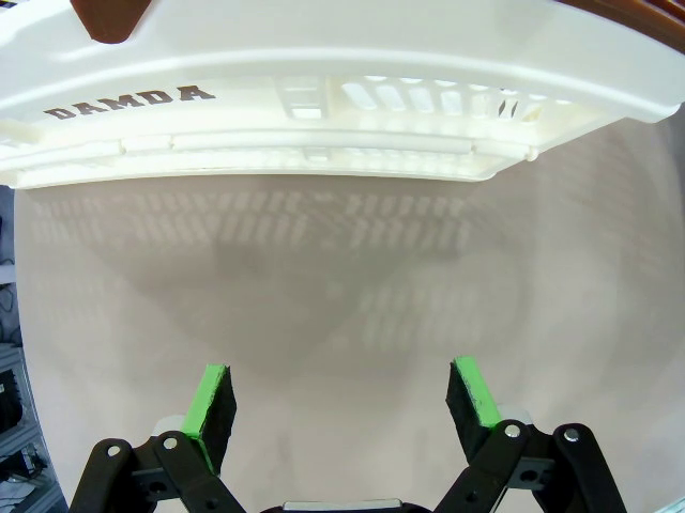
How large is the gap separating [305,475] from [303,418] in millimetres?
48

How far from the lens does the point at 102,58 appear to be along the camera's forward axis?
0.072 metres

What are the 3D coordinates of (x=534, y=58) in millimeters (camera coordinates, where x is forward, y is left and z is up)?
(71, -43, 46)

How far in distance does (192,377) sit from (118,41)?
23.2 cm

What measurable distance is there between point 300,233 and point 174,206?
89mm

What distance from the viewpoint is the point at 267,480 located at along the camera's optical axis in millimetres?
253

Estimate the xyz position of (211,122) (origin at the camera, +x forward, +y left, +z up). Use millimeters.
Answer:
(145, 53, 57)

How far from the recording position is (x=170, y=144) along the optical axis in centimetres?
15.6

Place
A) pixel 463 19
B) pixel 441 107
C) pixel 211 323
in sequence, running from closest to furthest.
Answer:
pixel 463 19, pixel 441 107, pixel 211 323

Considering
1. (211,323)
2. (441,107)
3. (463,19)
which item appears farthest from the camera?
(211,323)

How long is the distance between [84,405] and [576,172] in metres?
0.423

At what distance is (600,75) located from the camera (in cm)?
7.1

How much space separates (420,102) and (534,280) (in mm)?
177

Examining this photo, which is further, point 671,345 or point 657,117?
point 671,345

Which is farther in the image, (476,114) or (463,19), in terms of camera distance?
(476,114)

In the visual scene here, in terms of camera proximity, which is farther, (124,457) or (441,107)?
(441,107)

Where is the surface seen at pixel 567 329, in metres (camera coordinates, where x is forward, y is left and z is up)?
(0.249, -0.166, -0.050)

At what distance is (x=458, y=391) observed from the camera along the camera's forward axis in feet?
0.406

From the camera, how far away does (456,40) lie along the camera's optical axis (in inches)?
2.75

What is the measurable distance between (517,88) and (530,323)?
20.4cm

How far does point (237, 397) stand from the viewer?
0.250 metres

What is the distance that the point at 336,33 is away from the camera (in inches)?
2.80

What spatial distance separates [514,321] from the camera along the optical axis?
24.9 centimetres
